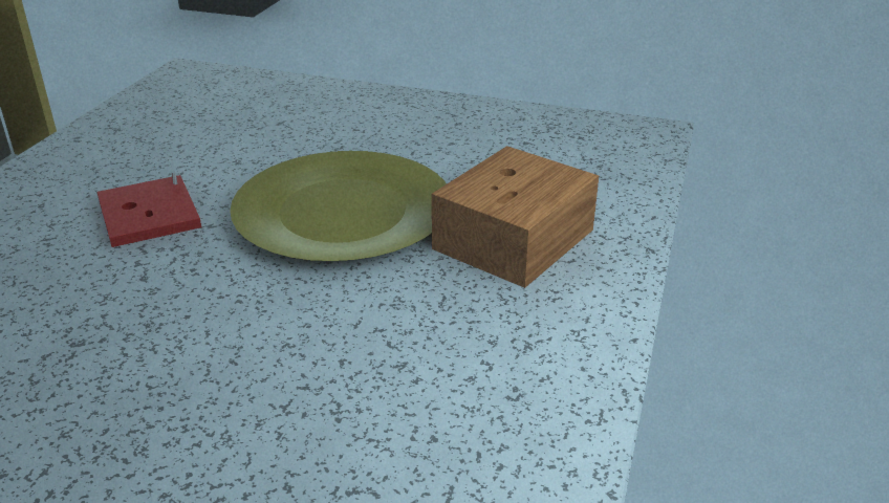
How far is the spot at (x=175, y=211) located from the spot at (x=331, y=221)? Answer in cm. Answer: 16.6
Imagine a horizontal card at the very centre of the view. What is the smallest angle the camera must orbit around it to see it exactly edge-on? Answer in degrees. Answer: 33
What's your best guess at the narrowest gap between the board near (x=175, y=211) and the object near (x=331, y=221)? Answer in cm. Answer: 3.1
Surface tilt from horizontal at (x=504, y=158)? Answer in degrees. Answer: 0
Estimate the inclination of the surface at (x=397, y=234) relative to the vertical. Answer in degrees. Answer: 76
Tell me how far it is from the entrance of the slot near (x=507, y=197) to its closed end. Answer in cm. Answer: 0.7
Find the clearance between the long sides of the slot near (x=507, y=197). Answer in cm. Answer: 1.0
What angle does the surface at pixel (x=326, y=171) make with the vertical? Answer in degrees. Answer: 74
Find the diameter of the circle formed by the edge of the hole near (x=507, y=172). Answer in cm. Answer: 1.7
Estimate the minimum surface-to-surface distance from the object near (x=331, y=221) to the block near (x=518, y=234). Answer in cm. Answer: 0.4
